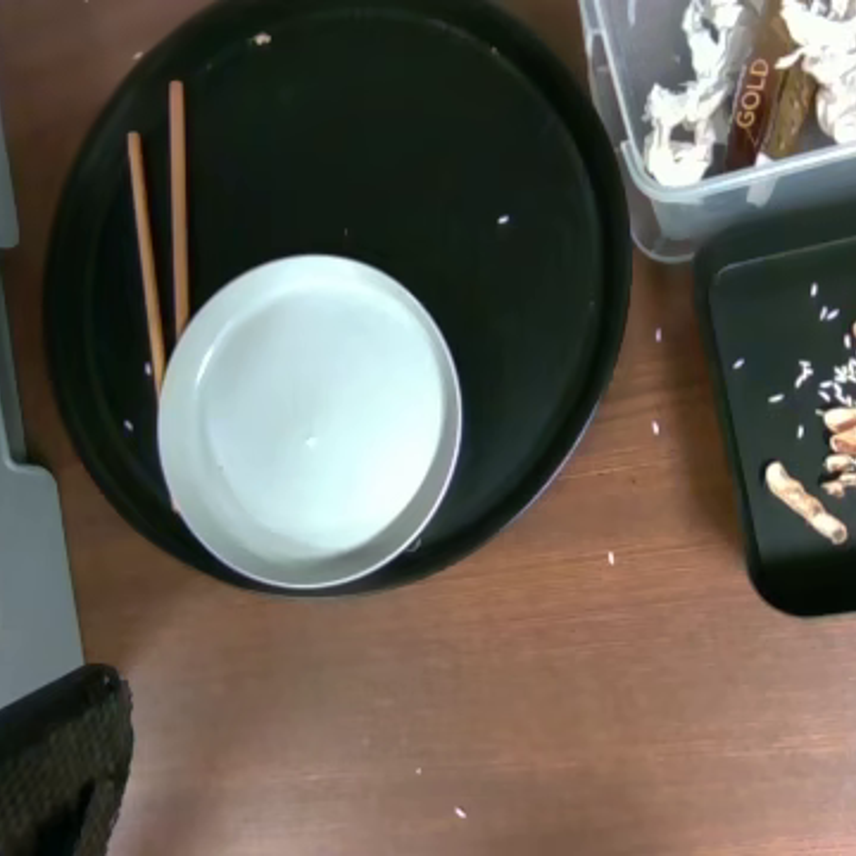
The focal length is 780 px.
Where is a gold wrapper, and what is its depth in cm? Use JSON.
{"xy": [764, 101], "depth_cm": 37.5}
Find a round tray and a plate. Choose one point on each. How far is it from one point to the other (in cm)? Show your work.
Round tray: pixel (524, 215), depth ≈ 43.1 cm
Plate: pixel (310, 417), depth ≈ 45.1 cm
Gap in the image plane ≈ 16.7 cm
Depth gap = 45.1 − 43.1 = 2.0 cm
Distance = √(gap in the image plane² + depth gap²) = √(16.7² + 2.0²) = 16.8 cm
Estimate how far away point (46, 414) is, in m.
0.501
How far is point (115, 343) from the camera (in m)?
0.489
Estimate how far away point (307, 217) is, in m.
0.463
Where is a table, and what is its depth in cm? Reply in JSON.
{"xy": [524, 690], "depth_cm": 41.9}
